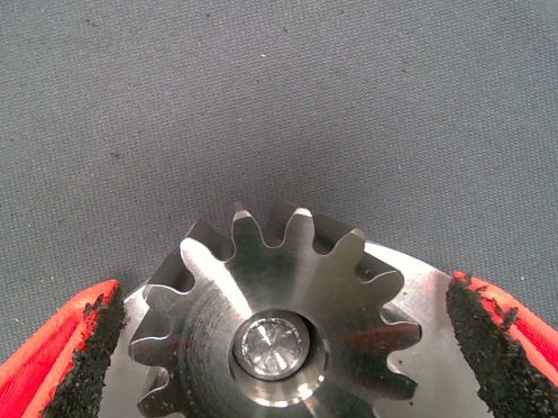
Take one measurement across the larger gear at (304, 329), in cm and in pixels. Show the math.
Real size ≈ 4.9 cm
Edge pixels: (137, 329), (420, 329)
Apparent size = 420 − 137 = 283 px
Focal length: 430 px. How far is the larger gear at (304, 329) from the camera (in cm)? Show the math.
Distance = focal length × real size ÷ apparent size = 430 × 4.9 ÷ 283 = 7.4 cm
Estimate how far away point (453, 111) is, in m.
0.111
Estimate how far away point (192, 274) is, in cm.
7.6
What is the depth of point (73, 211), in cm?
10.8
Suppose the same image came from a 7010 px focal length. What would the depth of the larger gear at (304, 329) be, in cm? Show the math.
Distance = focal length × real size ÷ apparent size = 7010 × 4.9 ÷ 283 = 121.4 cm
